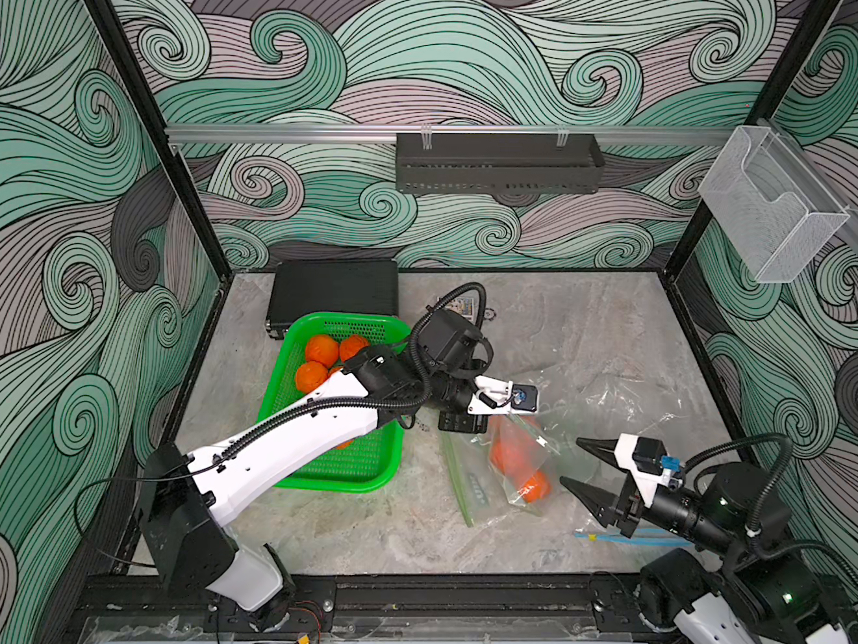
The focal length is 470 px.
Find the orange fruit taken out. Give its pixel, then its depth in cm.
(323, 351), 97.9 cm
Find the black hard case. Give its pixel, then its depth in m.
(298, 289), 1.122 m
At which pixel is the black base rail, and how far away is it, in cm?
(501, 603), 76.1 cm
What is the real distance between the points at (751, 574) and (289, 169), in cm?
104.6
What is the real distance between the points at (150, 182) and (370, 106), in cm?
47.4
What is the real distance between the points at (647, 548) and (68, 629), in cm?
93.9
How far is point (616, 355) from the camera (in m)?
1.067
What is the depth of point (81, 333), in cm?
76.7
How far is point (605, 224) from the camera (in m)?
1.173
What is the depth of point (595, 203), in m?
1.122
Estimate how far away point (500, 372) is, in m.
1.044
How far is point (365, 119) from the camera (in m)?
0.972
